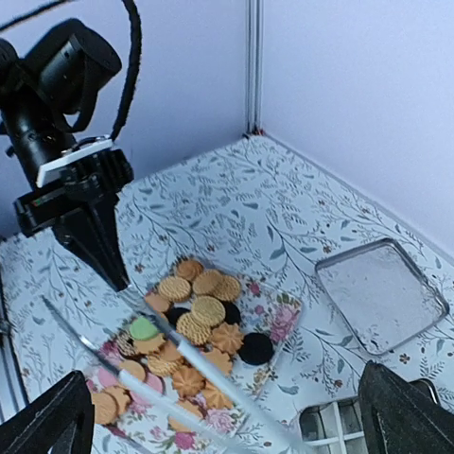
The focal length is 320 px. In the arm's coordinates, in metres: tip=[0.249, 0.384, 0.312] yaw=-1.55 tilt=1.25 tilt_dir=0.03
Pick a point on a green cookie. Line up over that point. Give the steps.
Green cookie: at (142, 330)
Where the gripper would land: below the image
Error right in the image ~ -0.114 m
Error up in the image ~ 0.164 m
Image right, in the arm's axes = (cos(yaw), sin(yaw)) = (cos(-1.55), sin(-1.55)) = (0.021, -1.000)
Image up, in the arm's axes = (-sin(yaw), cos(yaw)) = (1.000, 0.021)
Move = error right * image right + error up * image up = -0.114 * (0.021, -1.000) + 0.164 * (1.000, 0.021) = (0.162, 0.117) m
Target = tip + move = (0.249, 0.384) + (0.162, 0.117) = (0.411, 0.501) m
Length of the move = sqrt(0.162**2 + 0.117**2) = 0.200 m
Lined up already (within 0.02 m)? 0.200 >= 0.02, so no
